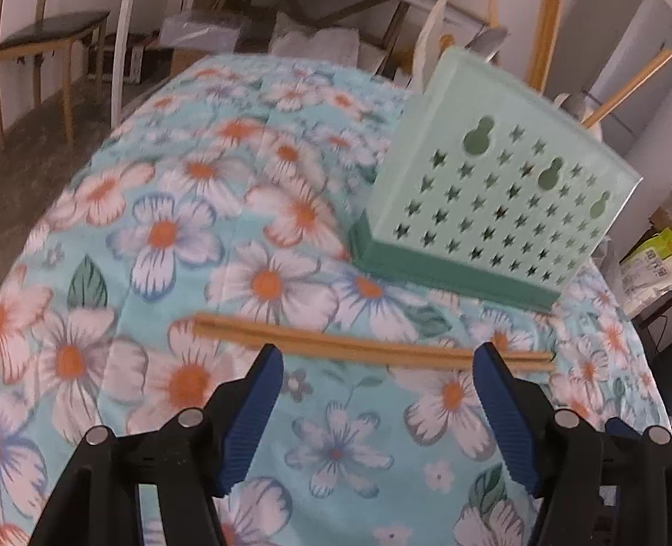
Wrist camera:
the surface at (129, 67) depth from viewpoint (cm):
119.6
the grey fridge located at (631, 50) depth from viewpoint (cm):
104.4
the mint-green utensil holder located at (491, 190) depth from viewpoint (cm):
18.2
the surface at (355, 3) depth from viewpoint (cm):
138.5
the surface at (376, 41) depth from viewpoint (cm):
145.1
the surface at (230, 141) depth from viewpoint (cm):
24.5
